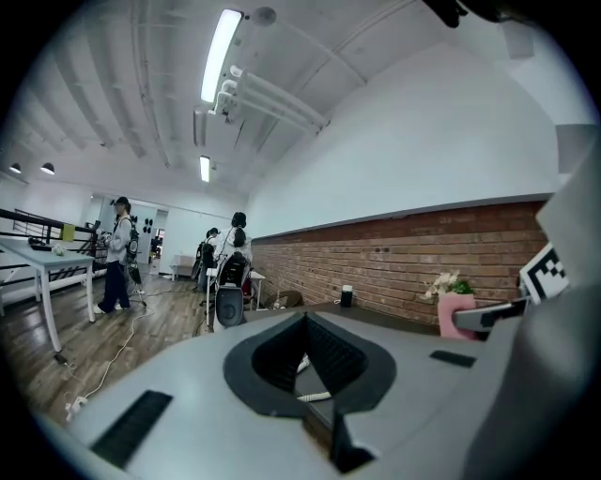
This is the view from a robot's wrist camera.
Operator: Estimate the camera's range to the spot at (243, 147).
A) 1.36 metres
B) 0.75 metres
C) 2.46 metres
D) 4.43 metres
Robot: C
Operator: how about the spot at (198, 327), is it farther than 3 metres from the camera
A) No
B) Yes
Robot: A
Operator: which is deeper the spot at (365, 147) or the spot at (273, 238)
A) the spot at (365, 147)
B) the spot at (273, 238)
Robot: B
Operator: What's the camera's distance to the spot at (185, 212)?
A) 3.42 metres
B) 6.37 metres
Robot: A
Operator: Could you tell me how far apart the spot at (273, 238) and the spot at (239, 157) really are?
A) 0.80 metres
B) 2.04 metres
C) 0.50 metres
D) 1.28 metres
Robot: B
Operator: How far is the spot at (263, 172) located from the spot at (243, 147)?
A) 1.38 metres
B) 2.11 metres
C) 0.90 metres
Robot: C
